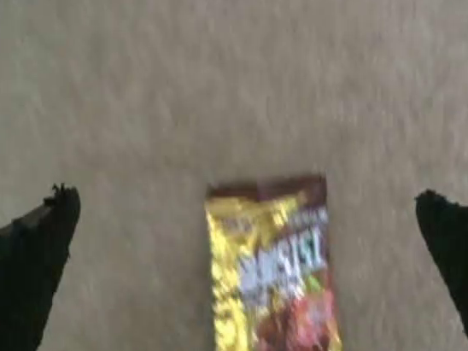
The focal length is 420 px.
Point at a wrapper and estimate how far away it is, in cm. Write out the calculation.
Location: (279, 323)
Edge pixels: (214, 335), (337, 322)
Span in the image = sqrt((337 - 214)^2 + (335 - 322)^2) = 124 px
Physical span ≈ 7.2 cm
Distance from the camera = focal length * physical span / span in the image = 420 * 7.2 / 124 = 24.4 cm
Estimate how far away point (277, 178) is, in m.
0.262
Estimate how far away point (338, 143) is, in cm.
27.1
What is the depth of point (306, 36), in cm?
28.5
